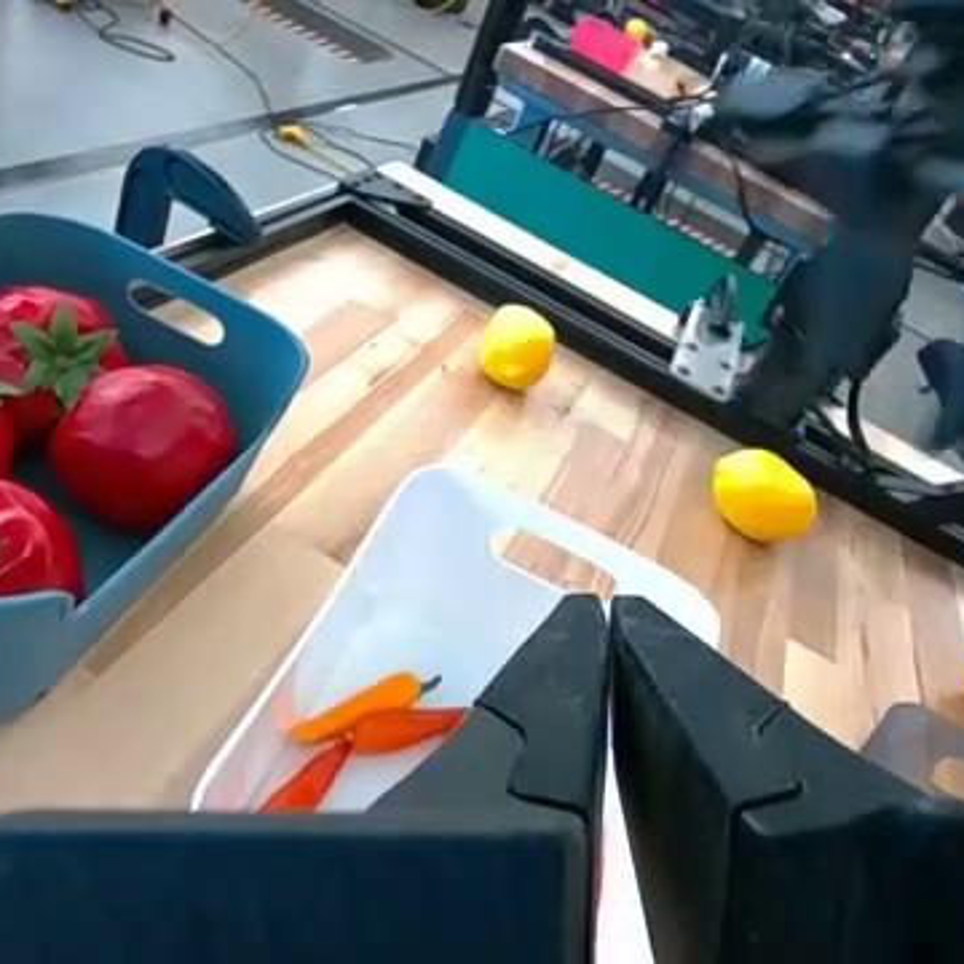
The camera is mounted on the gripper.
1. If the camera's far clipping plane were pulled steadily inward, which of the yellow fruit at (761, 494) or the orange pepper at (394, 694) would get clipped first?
the yellow fruit
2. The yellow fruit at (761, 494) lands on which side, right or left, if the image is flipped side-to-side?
left
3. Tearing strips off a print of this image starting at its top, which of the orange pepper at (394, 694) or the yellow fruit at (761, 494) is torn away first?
the yellow fruit
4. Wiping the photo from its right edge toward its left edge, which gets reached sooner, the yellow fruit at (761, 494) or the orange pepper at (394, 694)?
the yellow fruit
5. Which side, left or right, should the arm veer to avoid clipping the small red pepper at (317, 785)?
right
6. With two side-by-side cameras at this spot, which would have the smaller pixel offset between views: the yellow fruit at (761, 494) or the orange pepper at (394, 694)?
the yellow fruit
